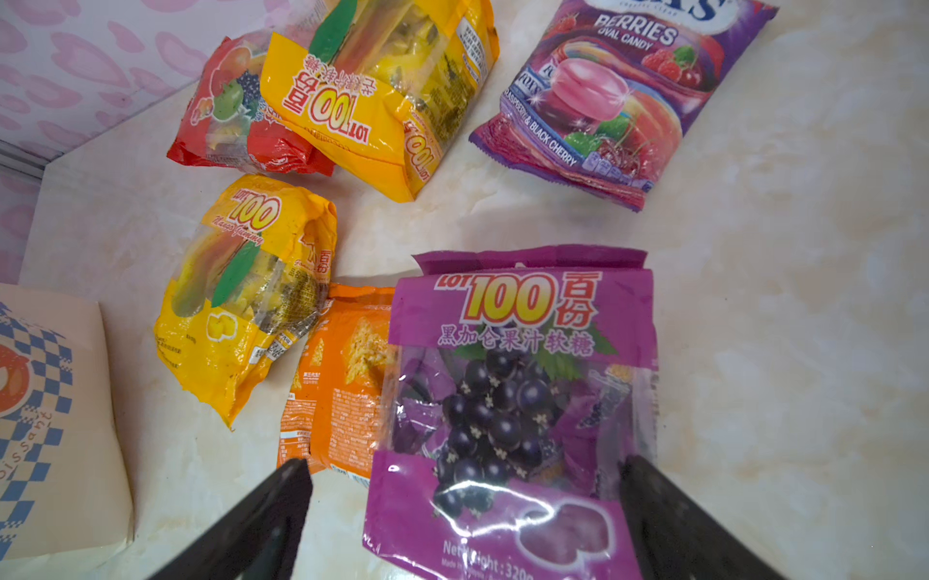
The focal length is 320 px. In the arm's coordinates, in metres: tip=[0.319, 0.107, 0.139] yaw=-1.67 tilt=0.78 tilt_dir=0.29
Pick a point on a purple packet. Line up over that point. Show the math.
Purple packet: at (507, 417)
Where the gripper would land: (493, 449)
Gap right in the picture ≈ 0.006 m
Gap up in the picture ≈ 0.012 m
Picture right, in the arm's axes = (cos(yaw), sin(yaw)) = (cos(-1.67), sin(-1.67)) = (-0.099, -0.995)
Picture up, in the arm's axes = (-sin(yaw), cos(yaw)) = (0.995, -0.099)
Move = gap right × picture right + gap up × picture up = 0.006 × (-0.099, -0.995) + 0.012 × (0.995, -0.099) = (0.011, -0.007) m
Target = tip + move = (0.319, 0.107) + (0.011, -0.007) = (0.330, 0.100) m
Distance to move = √(0.011² + (-0.007)²) = 0.013 m
Already lined up (within 0.02 m)? 0.013 < 0.02, so yes
